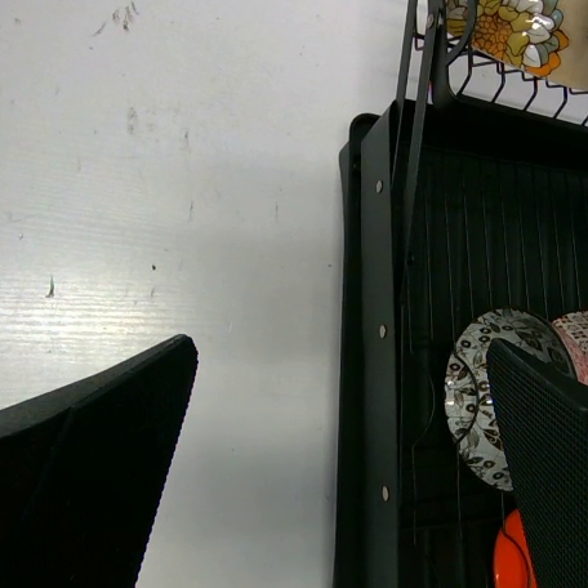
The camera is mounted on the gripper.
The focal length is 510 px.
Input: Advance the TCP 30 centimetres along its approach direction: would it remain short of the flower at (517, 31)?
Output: no
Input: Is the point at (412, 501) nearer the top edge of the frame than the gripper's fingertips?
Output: No.
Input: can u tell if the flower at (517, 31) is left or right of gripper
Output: Should be right.
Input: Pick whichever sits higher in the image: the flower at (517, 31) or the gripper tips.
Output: In the image, the flower at (517, 31) appears higher than the gripper tips.
